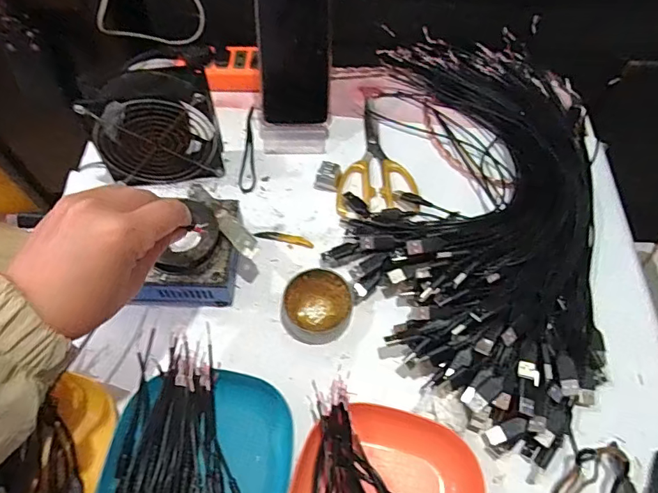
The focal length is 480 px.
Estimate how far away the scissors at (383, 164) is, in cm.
54.8
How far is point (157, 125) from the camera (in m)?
0.464
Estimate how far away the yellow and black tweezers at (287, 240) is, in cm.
49.3
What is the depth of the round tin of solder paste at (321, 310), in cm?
44.3
